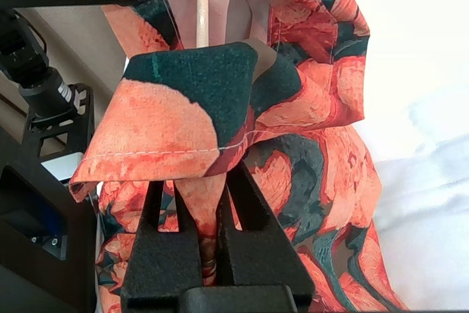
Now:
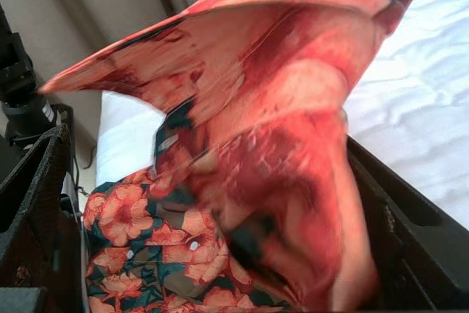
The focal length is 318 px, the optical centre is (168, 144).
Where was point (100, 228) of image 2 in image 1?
[113, 214]
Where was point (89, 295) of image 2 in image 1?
[99, 283]
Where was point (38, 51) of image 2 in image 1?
[64, 31]
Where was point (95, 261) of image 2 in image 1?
[106, 247]
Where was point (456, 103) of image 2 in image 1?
out of view
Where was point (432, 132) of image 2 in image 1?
out of view
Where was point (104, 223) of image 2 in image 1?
[116, 209]
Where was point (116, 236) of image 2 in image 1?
[129, 222]
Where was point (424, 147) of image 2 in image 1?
out of view
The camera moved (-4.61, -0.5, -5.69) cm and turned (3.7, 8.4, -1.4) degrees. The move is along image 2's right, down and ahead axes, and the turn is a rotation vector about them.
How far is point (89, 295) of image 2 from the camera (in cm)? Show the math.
Same point in image 1: (99, 283)
Lens distortion: small
Without the rotation = (99, 283) rotated by (-3.7, -8.4, 1.4) degrees = (41, 313)
Disparity in x = 41 - 89 = -48 px
Pixels from centre = 41 - 168 = -127 px
Depth = (focal length · move right - pixels from centre · move ahead) / disparity = (318 · (-4.61) - (-127) · (-5.69)) / (-48) = (-1465.98 - 722.63) / (-48) = -2188.61 / (-48) = 45.6 cm
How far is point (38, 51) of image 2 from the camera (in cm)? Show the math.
Same point in image 1: (64, 31)
Lens distortion: small
Without the rotation = (64, 31) rotated by (-3.7, -8.4, 1.4) degrees = (15, 44)
Disparity in x = 15 - 38 = -23 px
Pixels from centre = 15 - 168 = -153 px
Depth = (focal length · move right - pixels from centre · move ahead) / disparity = (318 · (-4.61) - (-153) · (-5.69)) / (-23) = (-1465.98 - 870.57) / (-23) = -2336.55 / (-23) = 101.6 cm
